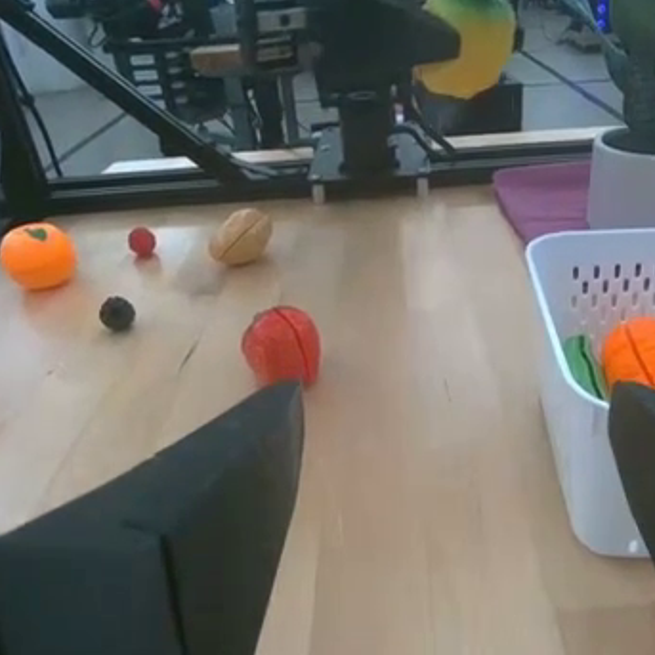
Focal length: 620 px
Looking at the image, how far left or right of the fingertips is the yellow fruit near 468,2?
19 mm to the right
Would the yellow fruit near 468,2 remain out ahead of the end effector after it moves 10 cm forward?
yep
